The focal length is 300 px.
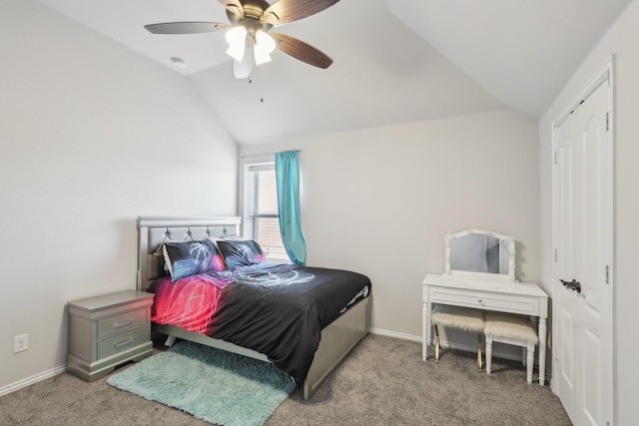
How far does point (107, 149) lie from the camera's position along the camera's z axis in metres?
2.78

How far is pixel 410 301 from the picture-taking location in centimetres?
322

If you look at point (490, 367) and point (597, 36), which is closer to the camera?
point (597, 36)

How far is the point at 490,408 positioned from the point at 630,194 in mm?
1650

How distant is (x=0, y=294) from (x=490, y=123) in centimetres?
431

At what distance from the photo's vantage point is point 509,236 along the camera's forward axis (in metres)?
2.77

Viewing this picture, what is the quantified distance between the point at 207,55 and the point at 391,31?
1880mm

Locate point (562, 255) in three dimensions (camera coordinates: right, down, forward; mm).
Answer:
(1695, 299, 2062)

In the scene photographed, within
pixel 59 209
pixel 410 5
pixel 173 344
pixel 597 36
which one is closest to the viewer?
pixel 597 36

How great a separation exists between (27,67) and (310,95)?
238 cm

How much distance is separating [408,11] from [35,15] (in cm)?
287

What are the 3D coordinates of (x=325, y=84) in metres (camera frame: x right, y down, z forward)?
(0.07, -1.37, 3.15)

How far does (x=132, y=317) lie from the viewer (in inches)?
103

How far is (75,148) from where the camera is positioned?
2553mm

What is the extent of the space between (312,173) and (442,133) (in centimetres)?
160

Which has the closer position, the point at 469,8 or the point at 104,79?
the point at 469,8

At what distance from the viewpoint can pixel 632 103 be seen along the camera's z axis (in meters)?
1.20

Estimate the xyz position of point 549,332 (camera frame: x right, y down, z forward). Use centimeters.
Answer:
(186, 97, 238)

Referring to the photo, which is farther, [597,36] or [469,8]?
[469,8]

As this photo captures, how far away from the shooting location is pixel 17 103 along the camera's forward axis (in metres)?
2.22

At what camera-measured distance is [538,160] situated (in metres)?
2.71

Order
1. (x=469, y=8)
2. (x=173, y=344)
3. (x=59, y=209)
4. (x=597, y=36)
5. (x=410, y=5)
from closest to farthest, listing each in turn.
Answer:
(x=597, y=36) < (x=469, y=8) < (x=410, y=5) < (x=59, y=209) < (x=173, y=344)

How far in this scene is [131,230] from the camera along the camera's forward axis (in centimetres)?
298
